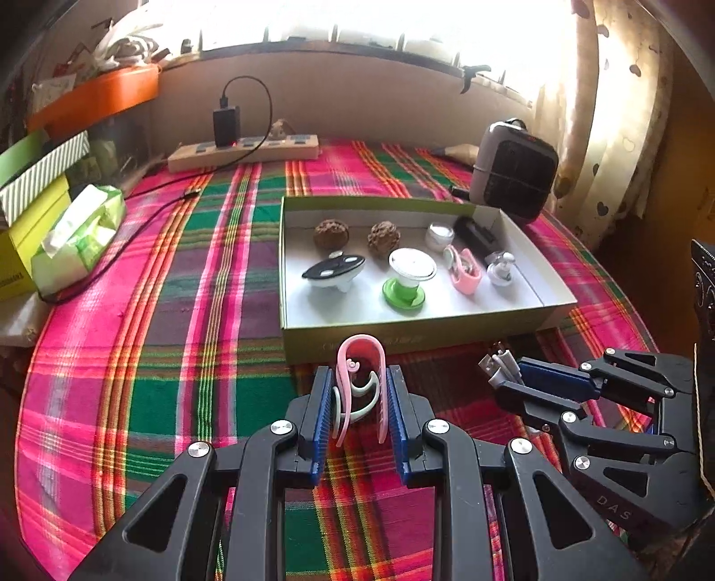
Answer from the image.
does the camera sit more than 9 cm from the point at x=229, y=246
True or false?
true
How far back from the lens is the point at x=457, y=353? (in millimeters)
181
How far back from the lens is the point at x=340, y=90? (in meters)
0.433
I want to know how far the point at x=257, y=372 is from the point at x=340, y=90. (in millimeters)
550
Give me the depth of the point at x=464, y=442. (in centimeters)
6.9
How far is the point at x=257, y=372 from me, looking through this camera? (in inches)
6.0
